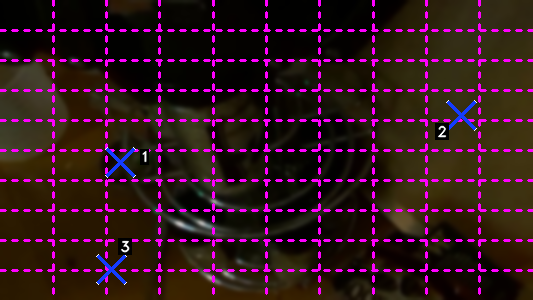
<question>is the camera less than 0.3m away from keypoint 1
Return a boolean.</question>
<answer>false</answer>
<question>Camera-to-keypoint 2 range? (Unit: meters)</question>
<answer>0.234</answer>
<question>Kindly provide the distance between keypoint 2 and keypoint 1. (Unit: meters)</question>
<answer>0.349</answer>
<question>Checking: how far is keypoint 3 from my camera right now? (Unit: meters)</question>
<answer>0.389</answer>
